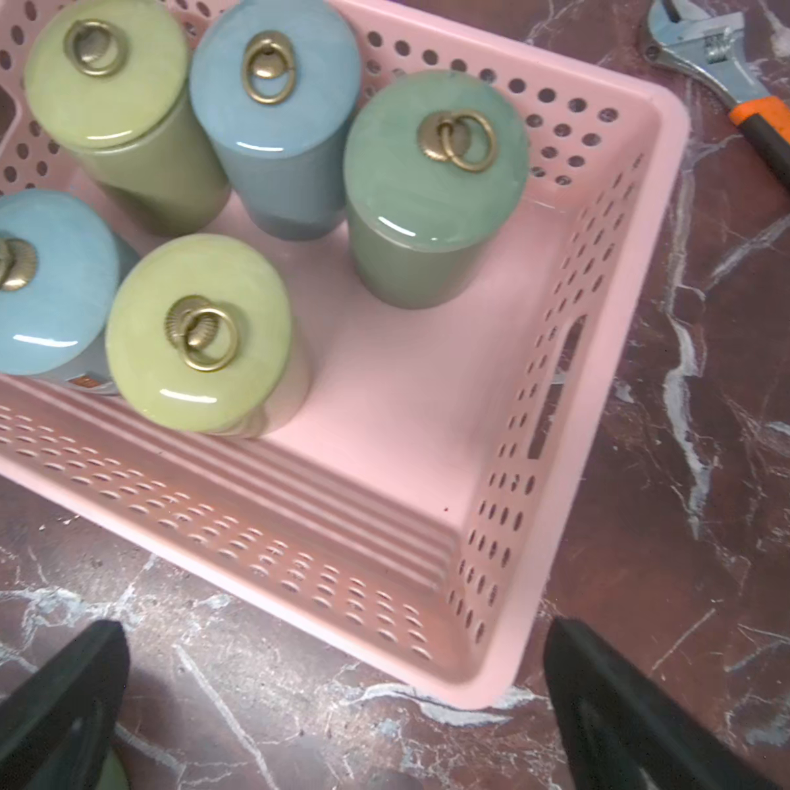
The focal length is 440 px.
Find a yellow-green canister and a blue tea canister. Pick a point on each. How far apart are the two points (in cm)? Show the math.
Yellow-green canister: pixel (109, 58), depth ≈ 19.8 cm
Blue tea canister: pixel (276, 67), depth ≈ 19.2 cm
Gap across the image ≈ 7.5 cm
Depth gap = 19.8 - 19.2 = 0.6 cm
Straight-line distance = √(gap across the image² + depth gap²) = √(7.5² + 0.6²) = 7.5 cm
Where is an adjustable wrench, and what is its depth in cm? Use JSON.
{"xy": [693, 42], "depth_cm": 27.4}
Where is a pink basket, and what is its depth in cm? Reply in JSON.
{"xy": [381, 522], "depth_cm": 25.3}
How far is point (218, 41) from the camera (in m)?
0.202
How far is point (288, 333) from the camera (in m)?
0.183
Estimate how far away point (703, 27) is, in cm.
27.4
